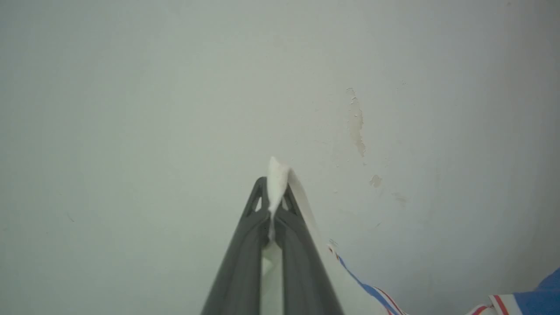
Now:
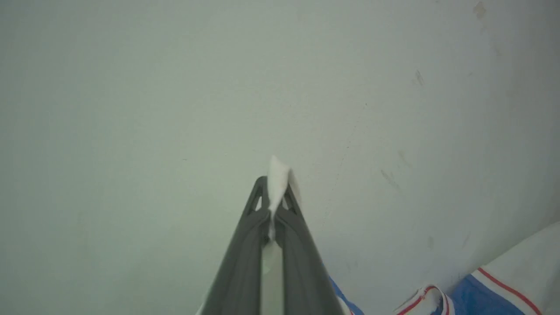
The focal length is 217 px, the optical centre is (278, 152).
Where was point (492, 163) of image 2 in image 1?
[417, 276]
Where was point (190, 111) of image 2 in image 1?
[199, 286]
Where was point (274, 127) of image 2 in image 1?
hidden
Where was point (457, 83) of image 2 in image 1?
[374, 230]
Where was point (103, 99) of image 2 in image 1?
[155, 288]
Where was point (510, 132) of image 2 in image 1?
[432, 251]
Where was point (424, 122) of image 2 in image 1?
[350, 263]
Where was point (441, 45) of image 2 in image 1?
[355, 209]
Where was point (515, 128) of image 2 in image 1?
[437, 247]
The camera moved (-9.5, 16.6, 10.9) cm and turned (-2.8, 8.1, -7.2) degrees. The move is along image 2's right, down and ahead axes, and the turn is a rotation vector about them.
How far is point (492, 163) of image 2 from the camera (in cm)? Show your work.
Same point in image 1: (417, 276)
Lens distortion: too large to triangulate
Depth by eye ≈ 21.6 cm
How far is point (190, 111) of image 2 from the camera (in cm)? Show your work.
Same point in image 1: (199, 286)
Lens distortion: small
Without the rotation = (199, 286) rotated by (2.8, -8.1, 7.2) degrees = (148, 267)
Parallax in y = 267 - 111 = 156 px
Pixels from centre = 267 - 152 = 115 px
Depth = (focal length · move down - pixels from centre · move ahead) / parallax = (217 · 16.6 - 115 · 10.9) / 156 = (3602.2 - 1253.5) / 156 = 2348.7 / 156 = 15.1 cm
